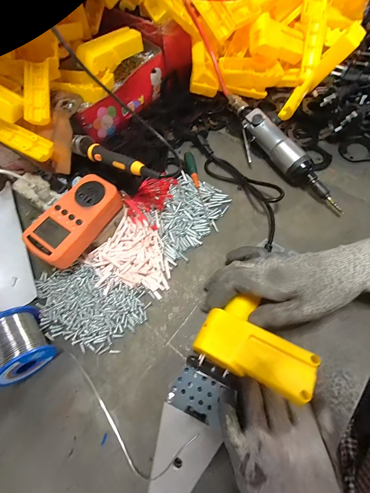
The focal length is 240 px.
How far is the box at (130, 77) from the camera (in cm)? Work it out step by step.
Edges: (130, 14), (100, 141)
Real size parallel to the image plane ~ 23.4 cm
Apparent size = sqrt((130 - 100)**2 + (141 - 14)**2) = 130 px
Depth = focal length * real size / apparent size = 240 * 23.4 / 130 = 43.2 cm
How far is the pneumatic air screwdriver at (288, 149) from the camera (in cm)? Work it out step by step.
Edges: (229, 93), (338, 213)
Real size parallel to the image plane ~ 25.8 cm
Apparent size = sqrt((338 - 229)**2 + (213 - 93)**2) = 162 px
Depth = focal length * real size / apparent size = 240 * 25.8 / 162 = 38.2 cm
